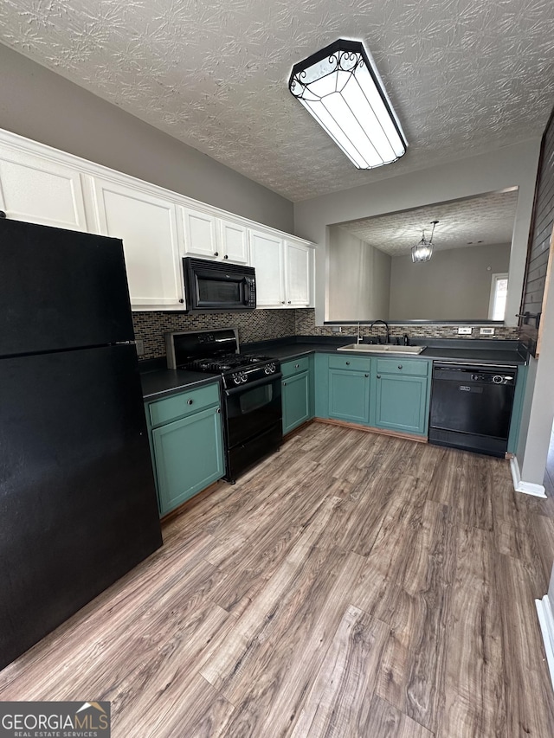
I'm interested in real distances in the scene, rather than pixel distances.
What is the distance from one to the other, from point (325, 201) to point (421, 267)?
15.6ft

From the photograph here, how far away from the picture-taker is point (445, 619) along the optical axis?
1.29 meters

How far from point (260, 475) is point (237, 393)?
0.76 metres

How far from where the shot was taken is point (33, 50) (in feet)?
4.99

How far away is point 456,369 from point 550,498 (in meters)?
1.11

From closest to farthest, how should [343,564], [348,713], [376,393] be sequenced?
[348,713] < [343,564] < [376,393]

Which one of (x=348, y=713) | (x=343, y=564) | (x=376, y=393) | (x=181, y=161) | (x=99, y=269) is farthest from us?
(x=376, y=393)

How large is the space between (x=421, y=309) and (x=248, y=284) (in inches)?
242

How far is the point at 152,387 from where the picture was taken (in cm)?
184

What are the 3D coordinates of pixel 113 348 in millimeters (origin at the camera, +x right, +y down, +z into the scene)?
(-758, -97, 1362)

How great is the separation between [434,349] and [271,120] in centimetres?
252

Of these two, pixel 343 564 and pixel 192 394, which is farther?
pixel 192 394

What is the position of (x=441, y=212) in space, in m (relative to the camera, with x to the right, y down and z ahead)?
(2.27, -2.17, 4.06)

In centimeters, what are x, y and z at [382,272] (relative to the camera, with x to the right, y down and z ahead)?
(254, -232, 708)

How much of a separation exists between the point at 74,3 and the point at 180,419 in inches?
79.6

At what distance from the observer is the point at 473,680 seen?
1077 mm

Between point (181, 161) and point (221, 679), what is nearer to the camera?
point (221, 679)

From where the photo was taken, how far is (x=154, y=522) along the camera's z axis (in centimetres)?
163

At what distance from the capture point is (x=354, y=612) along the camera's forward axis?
134 cm

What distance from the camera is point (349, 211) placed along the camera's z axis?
339 cm

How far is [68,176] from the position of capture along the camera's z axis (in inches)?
60.6

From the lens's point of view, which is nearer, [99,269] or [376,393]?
[99,269]

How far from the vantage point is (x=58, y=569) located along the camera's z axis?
1242 millimetres
